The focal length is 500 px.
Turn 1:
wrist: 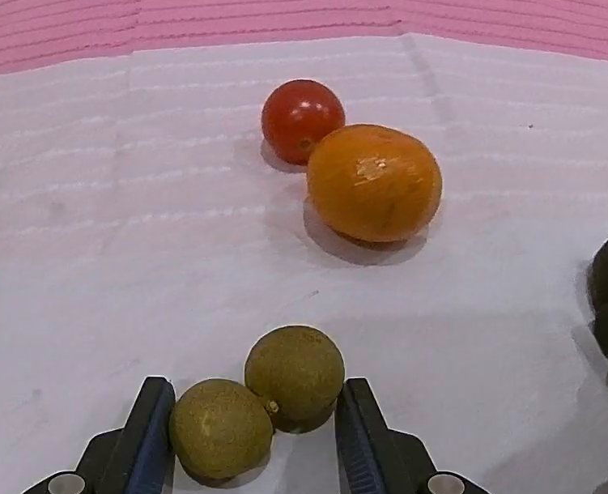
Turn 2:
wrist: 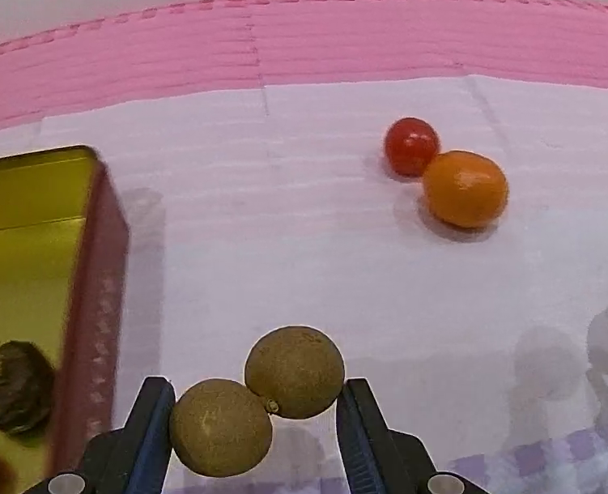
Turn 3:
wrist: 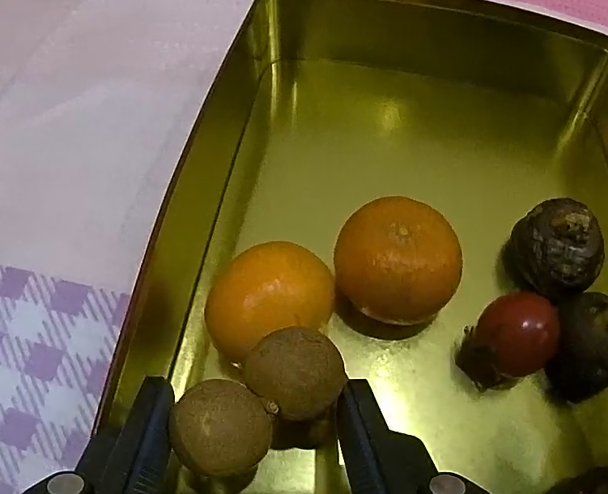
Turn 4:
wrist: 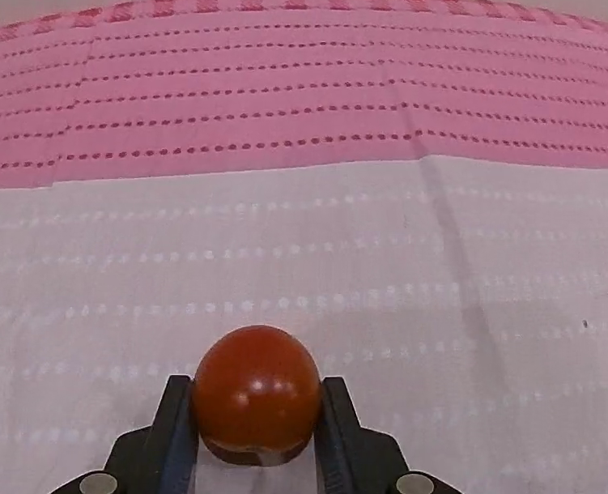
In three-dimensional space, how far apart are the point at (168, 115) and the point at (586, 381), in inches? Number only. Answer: 7.1
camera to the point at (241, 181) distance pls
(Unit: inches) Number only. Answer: 6.8
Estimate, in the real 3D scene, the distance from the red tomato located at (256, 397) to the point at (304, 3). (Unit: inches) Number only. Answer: 9.3
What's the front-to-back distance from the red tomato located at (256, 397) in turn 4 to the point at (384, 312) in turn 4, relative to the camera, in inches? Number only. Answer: 1.7
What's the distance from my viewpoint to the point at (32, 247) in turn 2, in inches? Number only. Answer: 9.1
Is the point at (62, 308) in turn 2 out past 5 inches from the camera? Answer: yes
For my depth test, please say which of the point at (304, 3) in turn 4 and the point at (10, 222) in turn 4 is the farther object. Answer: point at (304, 3) in turn 4
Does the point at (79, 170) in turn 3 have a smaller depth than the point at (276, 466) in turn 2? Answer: no
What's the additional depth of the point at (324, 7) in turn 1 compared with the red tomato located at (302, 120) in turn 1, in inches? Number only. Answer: 3.9
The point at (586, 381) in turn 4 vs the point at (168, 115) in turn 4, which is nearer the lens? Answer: point at (586, 381) in turn 4
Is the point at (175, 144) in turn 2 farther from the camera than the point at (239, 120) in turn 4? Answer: yes
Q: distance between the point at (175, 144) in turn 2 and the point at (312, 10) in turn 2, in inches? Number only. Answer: 7.8
